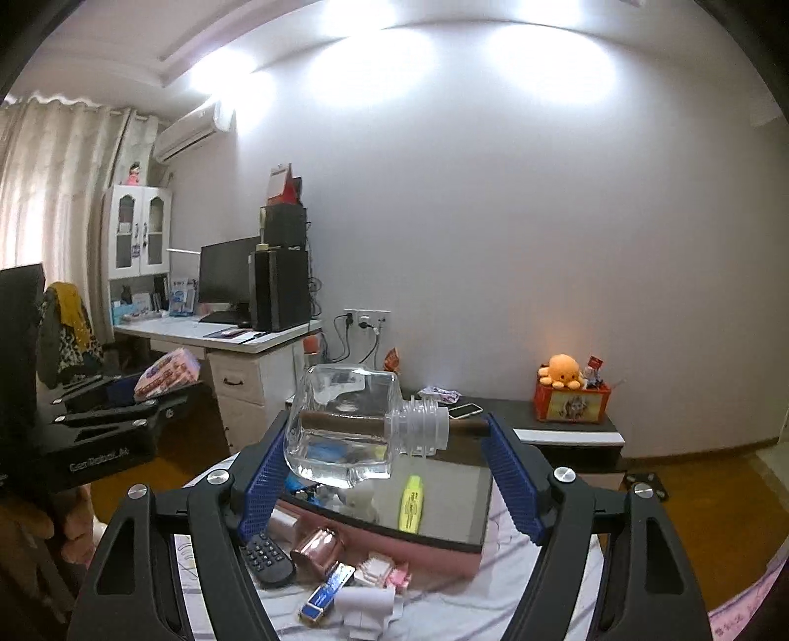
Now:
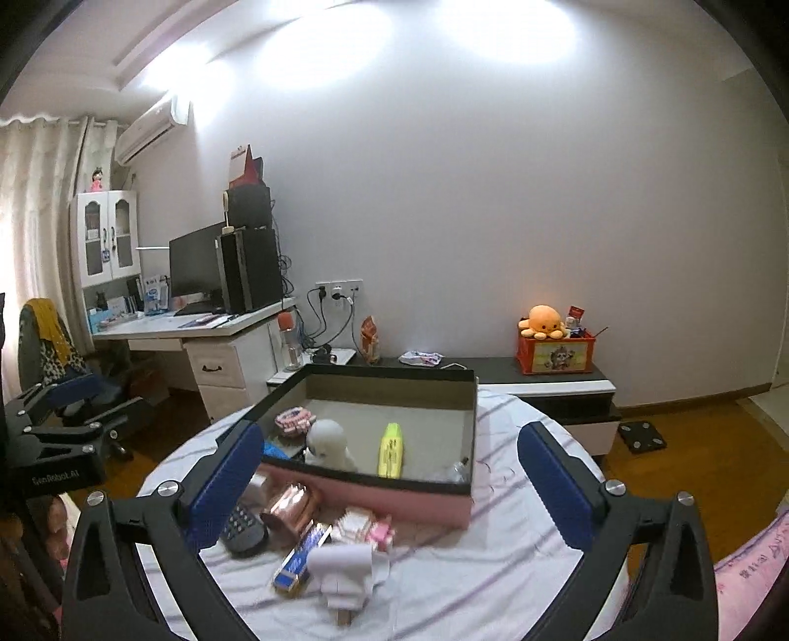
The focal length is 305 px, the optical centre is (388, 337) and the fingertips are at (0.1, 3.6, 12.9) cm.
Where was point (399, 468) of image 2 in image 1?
[418, 519]
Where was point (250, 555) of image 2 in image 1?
[278, 586]
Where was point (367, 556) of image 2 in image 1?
[389, 600]
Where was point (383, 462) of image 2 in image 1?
[404, 512]
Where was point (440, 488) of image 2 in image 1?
[456, 547]
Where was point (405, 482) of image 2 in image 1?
[423, 538]
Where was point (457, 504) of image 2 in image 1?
[467, 559]
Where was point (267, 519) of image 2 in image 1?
[295, 556]
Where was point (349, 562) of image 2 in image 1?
[373, 604]
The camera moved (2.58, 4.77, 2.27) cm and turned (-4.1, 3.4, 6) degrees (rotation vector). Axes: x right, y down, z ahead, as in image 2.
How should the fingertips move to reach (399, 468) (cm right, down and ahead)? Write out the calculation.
Same point in image 1: (418, 519)
Lens distortion: too large to triangulate
Estimated depth: about 30.4 cm
Right of the camera: about 1.1 cm
Down from the camera: about 13.9 cm
From the fingertips = (right, down, depth) - fingertips = (1.1, 13.9, 30.4) - (0.1, 3.6, 12.9) = (1.0, 10.3, 17.5) cm
Between the fingers? no
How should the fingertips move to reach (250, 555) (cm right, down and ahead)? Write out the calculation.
Same point in image 1: (278, 586)
Lens distortion: too large to triangulate
Estimated depth: about 19.8 cm
Right of the camera: about -12.3 cm
Down from the camera: about 19.3 cm
From the fingertips = (right, down, depth) - fingertips = (-12.3, 19.3, 19.8) - (0.1, 3.6, 12.9) = (-12.4, 15.7, 6.9) cm
Between the fingers? no
